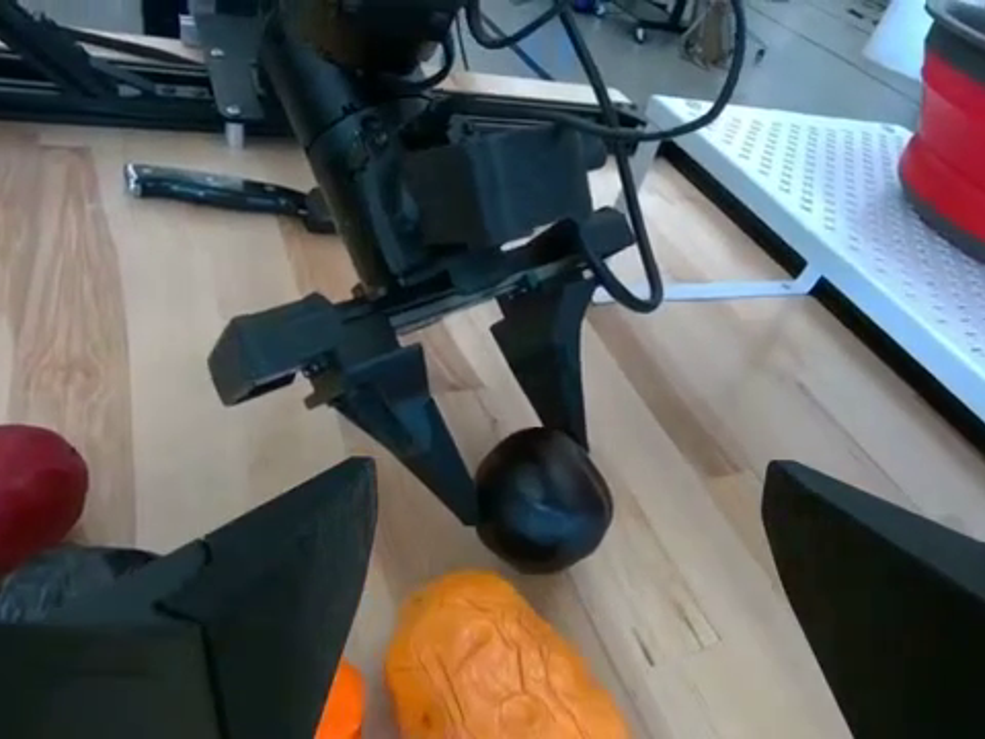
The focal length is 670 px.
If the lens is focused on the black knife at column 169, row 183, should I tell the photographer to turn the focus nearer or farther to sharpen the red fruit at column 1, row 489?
Nearer
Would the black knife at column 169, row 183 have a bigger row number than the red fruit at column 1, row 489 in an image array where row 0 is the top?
No
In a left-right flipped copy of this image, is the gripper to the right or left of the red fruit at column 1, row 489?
Left
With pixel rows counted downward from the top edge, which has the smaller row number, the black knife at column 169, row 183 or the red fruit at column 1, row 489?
The black knife
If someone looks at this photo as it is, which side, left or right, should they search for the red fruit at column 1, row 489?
Left
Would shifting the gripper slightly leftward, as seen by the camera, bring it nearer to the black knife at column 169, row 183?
Yes
